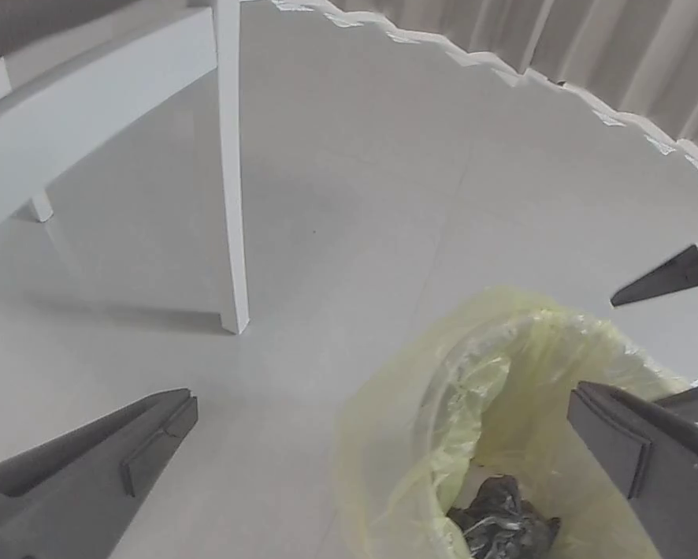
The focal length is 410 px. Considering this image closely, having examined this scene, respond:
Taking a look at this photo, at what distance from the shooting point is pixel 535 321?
318mm

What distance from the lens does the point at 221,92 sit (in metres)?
0.24

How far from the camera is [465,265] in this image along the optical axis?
669 mm

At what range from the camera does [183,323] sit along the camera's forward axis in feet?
1.75

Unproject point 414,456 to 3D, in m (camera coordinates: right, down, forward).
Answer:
(0.039, 0.109, 0.245)

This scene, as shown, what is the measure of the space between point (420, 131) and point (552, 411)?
2.273 feet

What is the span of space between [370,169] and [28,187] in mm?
678

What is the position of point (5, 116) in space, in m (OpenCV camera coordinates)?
(-0.128, -0.053, 0.116)

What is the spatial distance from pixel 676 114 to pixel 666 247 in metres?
0.64

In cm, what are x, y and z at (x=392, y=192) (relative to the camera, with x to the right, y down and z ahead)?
(8.1, -15.8, 74.3)

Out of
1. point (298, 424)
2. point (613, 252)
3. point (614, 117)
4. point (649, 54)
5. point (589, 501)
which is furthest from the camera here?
point (614, 117)

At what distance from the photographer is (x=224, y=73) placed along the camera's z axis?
0.23m

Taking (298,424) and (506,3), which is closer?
(298,424)

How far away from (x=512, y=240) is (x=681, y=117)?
954mm

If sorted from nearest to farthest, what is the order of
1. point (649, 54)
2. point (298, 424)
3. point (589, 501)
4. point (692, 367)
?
point (589, 501) < point (298, 424) < point (692, 367) < point (649, 54)

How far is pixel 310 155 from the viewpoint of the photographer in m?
0.77

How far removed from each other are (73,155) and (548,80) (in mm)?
1442

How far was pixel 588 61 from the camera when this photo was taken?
109.3cm

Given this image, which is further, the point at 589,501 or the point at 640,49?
the point at 640,49

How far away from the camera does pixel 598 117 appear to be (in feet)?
3.66

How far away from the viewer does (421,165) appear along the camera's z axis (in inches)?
31.76

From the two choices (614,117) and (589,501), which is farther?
(614,117)

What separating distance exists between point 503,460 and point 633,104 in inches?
50.23
